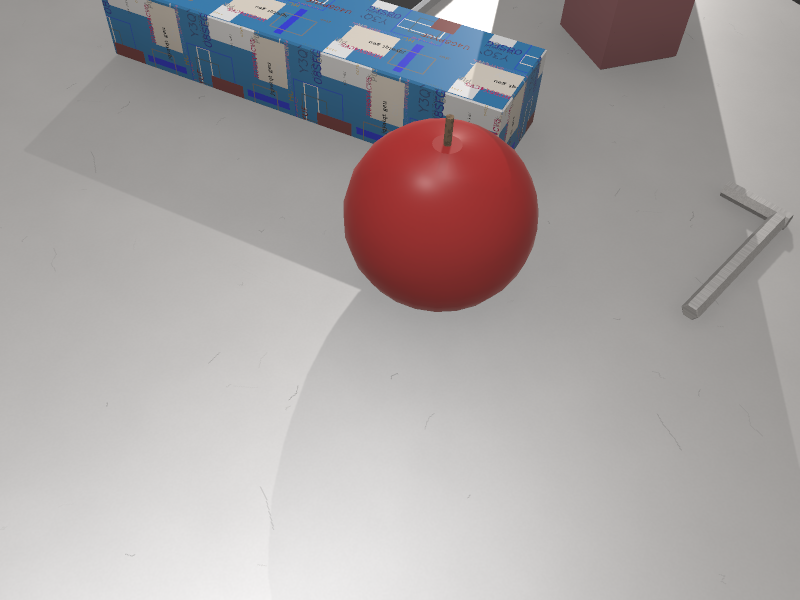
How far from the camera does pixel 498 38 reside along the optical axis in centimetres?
32.1

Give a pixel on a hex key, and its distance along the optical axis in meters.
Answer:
(744,252), 0.288 meters

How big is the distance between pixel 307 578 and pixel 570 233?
163 mm

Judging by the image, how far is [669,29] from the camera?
36.9 cm

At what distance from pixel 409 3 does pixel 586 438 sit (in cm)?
25.2

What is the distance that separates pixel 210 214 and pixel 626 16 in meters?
0.208

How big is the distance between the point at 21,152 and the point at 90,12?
111 millimetres

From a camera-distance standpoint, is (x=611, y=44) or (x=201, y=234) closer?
(x=201, y=234)

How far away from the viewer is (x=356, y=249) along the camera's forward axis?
0.817 feet

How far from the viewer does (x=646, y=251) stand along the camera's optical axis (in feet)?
0.970

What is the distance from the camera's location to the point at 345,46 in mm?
313

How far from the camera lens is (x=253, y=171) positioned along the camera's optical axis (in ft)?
1.043

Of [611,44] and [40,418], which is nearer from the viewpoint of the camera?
[40,418]

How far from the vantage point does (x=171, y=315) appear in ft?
0.877

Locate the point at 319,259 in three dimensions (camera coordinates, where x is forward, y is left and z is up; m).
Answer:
(0.287, 0.030, 0.015)

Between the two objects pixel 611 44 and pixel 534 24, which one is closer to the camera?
pixel 611 44

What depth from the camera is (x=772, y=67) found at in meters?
0.382

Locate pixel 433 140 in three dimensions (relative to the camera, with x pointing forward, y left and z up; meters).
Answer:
(0.239, -0.010, 0.049)
